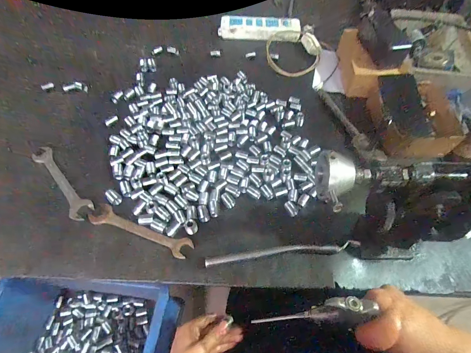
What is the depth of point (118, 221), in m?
0.403
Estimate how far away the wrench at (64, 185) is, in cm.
44.2
